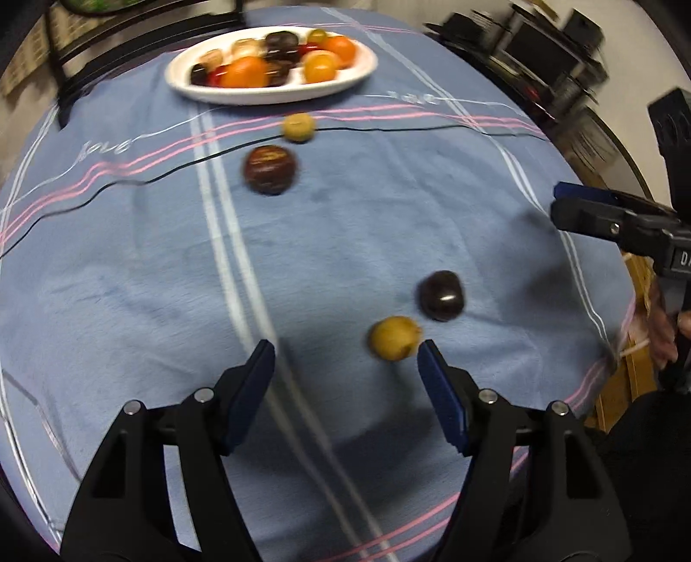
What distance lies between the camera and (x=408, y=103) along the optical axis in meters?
0.265

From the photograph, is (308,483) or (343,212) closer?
(308,483)

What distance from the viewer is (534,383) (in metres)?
0.154

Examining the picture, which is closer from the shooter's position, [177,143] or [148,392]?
[148,392]

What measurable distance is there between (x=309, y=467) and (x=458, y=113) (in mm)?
393

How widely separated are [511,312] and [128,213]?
306 mm

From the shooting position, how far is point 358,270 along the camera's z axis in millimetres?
170

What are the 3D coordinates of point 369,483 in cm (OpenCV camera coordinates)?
(1.4, 12.0, 11.8)

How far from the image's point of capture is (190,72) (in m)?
0.187

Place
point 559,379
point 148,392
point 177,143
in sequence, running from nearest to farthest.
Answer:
point 148,392, point 559,379, point 177,143

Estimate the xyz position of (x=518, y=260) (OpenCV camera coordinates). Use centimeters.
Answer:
(15.3, -1.2, 19.8)

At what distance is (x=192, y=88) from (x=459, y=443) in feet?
1.005

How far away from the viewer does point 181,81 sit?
0.602 ft

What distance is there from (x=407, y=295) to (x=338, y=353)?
0.059m

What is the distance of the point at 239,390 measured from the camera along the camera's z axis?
77 millimetres

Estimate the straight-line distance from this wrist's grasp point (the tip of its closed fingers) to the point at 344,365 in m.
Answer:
0.021

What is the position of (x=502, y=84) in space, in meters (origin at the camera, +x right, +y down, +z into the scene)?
(0.636, -0.768, 0.728)

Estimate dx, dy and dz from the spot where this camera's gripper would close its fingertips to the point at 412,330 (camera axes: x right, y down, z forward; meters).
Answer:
(0.037, -0.004, 0.010)

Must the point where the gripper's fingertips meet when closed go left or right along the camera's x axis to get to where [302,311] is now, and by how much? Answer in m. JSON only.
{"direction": "left", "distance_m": 0.025}

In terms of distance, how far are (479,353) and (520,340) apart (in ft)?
0.147

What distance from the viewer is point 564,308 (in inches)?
7.53

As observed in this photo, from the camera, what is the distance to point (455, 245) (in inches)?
7.50

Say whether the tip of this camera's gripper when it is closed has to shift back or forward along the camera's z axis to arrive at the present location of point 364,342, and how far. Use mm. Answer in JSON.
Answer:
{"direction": "forward", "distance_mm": 21}

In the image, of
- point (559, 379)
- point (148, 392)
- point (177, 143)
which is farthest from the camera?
point (177, 143)

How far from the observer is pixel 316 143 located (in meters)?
0.211

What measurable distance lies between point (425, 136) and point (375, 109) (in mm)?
62

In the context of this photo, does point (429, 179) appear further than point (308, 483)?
Yes
